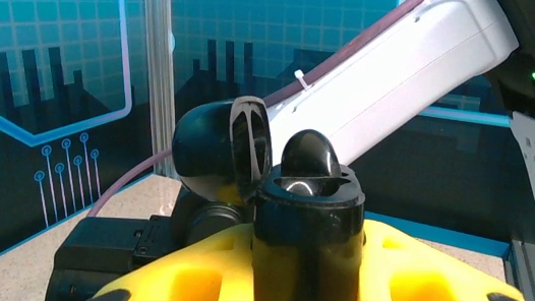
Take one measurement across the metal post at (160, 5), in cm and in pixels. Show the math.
Real size ≈ 5.2 cm
Edges: (145, 6), (170, 5)
Size in pixels = √((170 - 145)² + (6 - 5)²) = 25 px
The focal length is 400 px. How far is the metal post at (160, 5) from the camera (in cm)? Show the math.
Depth = focal length × real size / size in pixels = 400 × 5.2 / 25 = 83.2 cm
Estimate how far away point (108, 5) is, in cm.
74.2
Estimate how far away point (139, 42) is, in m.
0.82
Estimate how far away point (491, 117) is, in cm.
64.8
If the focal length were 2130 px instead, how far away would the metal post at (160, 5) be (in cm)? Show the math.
Depth = focal length × real size / size in pixels = 2130 × 5.2 / 25 = 443.0 cm
